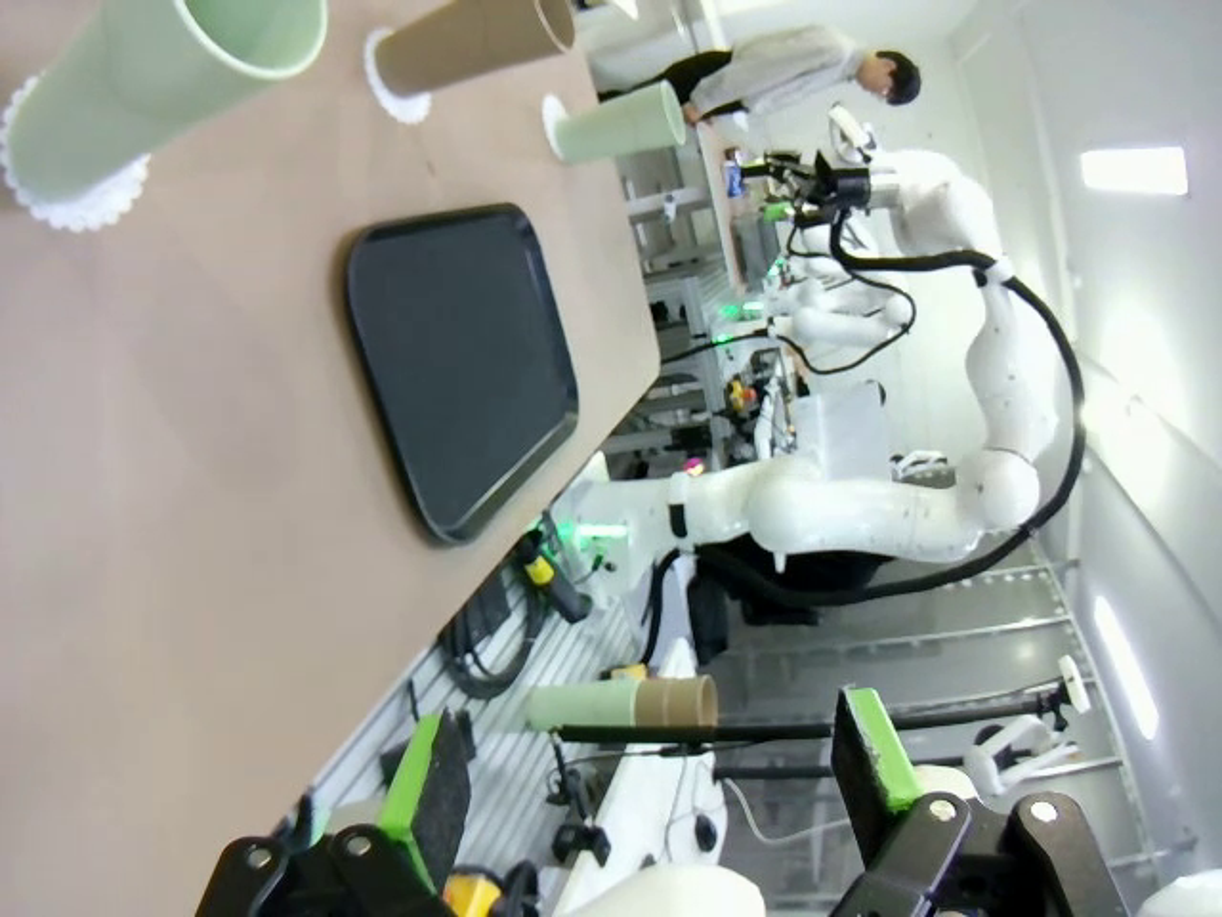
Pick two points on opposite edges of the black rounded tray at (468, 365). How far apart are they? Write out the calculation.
Real span ≈ 26.5 cm
Edge pixels: (425, 216), (504, 505)
Apparent span = √((504 - 425)² + (505 - 216)²) = 300 px
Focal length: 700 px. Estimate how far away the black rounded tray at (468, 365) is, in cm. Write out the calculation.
Depth = focal length · real span / apparent span = 700 · 26.5 / 300 = 61.8 cm
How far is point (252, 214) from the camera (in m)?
0.383
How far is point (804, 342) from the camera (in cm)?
233.5
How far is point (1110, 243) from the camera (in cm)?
278.2
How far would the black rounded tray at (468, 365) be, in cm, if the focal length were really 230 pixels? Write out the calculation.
Depth = focal length · real span / apparent span = 230 · 26.5 / 300 = 20.3 cm
